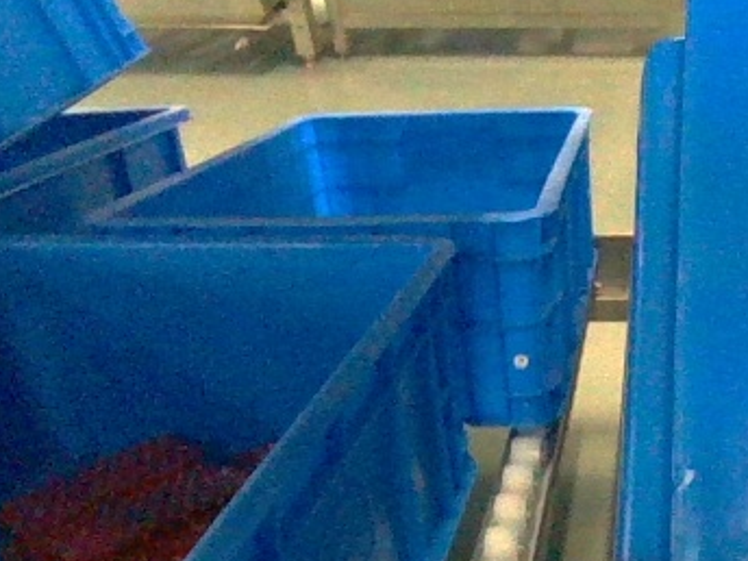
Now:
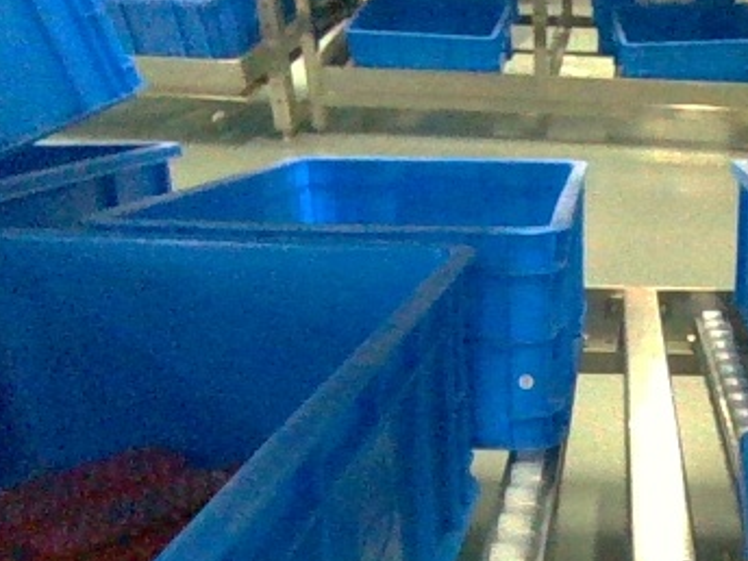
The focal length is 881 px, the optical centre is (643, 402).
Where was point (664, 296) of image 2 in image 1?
hidden
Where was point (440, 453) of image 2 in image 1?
[429, 446]
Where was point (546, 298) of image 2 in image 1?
[536, 282]
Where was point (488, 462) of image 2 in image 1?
[487, 439]
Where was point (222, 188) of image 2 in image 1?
[226, 163]
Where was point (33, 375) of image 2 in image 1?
[52, 374]
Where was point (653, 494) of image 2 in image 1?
hidden
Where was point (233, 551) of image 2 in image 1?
out of view
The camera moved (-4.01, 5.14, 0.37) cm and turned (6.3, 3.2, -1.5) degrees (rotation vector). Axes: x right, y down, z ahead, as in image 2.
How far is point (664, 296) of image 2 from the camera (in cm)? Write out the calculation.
Same point in image 1: hidden, so can't triangulate
Depth by eye ~ 101.6 cm
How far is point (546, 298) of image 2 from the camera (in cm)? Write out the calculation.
Same point in image 1: (536, 282)
Lens distortion: small
Corrected for the turn = (536, 282) rotated by (-6.3, -3.2, 1.5) degrees = (489, 376)
Shift in y = 376 - 298 = 78 px
Pixels from centre = 376 - 402 = -26 px
Depth = (focal length * move down - pixels from centre * move ahead) / shift = (881 * 5.14 - (-26) * 0.37) / 78 = (4528.34 - (-9.62)) / 78 = 4537.96 / 78 = 58.2 cm
